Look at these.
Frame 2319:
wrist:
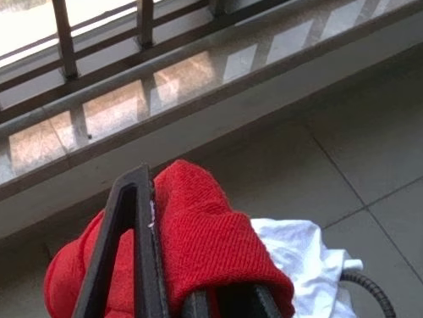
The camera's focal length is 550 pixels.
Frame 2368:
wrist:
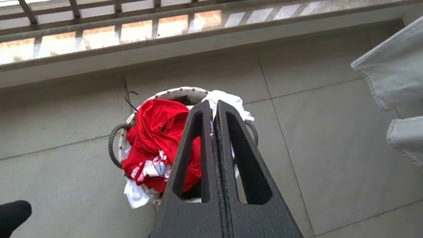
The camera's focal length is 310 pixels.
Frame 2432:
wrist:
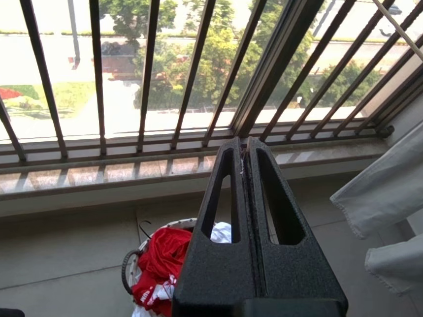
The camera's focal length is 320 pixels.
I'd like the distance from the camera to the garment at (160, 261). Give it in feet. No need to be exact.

3 feet

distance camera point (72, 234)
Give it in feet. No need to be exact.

4 feet

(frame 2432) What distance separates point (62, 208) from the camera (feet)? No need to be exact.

5 feet

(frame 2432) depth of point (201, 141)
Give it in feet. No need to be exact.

4 feet

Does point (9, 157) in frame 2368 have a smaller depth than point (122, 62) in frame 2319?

no

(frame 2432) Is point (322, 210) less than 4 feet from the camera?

no

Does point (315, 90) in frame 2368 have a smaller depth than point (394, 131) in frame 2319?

no

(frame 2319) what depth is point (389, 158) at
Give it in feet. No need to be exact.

4 feet

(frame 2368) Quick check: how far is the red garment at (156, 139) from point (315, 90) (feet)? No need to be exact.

3 feet

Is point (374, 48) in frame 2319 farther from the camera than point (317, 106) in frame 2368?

no

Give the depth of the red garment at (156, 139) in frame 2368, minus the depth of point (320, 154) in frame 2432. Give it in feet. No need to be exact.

-2 feet

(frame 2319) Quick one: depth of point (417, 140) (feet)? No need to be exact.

4 feet

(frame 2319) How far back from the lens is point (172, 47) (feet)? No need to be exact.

3 feet

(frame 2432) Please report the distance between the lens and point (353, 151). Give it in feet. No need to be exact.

5 feet

